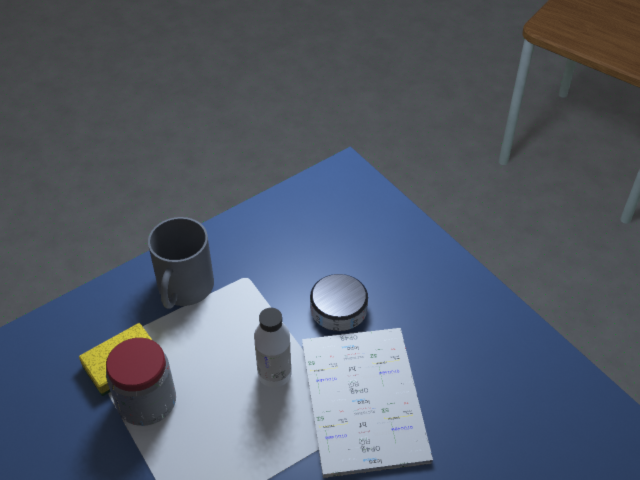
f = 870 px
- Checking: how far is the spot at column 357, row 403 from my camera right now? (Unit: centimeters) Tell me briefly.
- Somewhere near 118.2 cm.
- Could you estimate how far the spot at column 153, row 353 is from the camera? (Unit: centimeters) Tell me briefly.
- About 112.6 cm from the camera.
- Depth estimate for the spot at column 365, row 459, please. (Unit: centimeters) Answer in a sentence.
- It's roughly 112.8 cm from the lens.
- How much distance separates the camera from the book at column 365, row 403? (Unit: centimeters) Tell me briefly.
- Approximately 118.2 cm.
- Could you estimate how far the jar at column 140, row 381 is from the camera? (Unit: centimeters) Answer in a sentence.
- It's about 109.9 cm away.
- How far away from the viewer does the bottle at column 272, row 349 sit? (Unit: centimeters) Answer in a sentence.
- It's roughly 113.9 cm from the lens.
